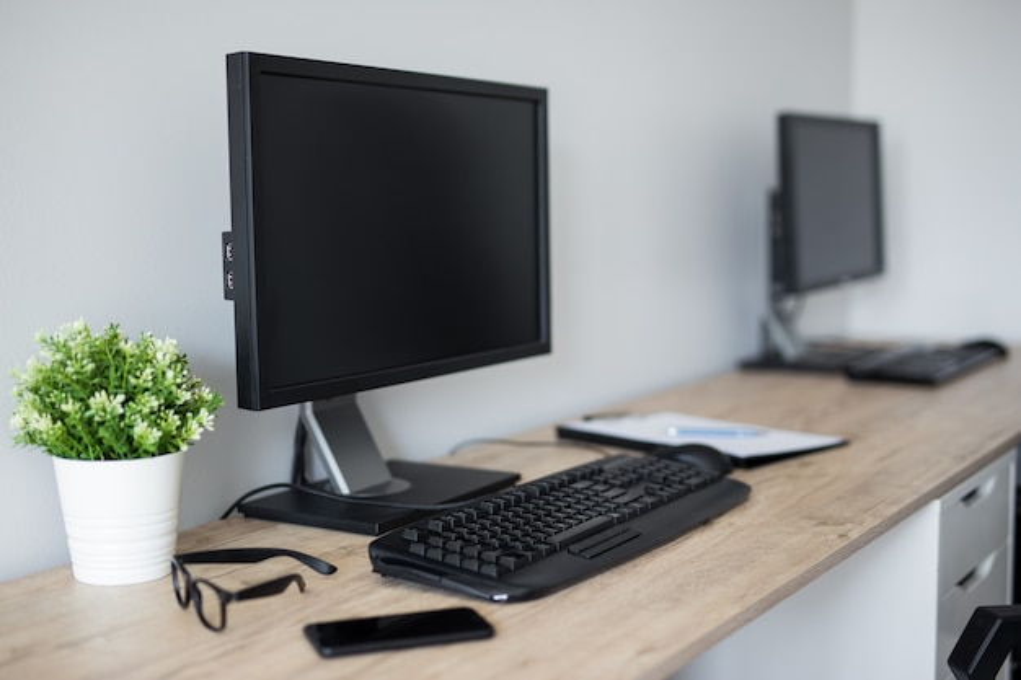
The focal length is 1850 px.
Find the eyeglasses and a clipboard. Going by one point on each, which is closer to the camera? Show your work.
Eyeglasses: pixel (219, 596), depth ≈ 134.5 cm
Clipboard: pixel (697, 431), depth ≈ 193.0 cm
Compare the depths: 134.5 < 193.0
Answer: eyeglasses
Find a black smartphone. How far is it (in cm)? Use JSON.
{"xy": [397, 631], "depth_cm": 132.2}
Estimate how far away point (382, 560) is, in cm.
144.0
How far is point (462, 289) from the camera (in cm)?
170.2
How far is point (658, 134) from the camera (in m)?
2.251
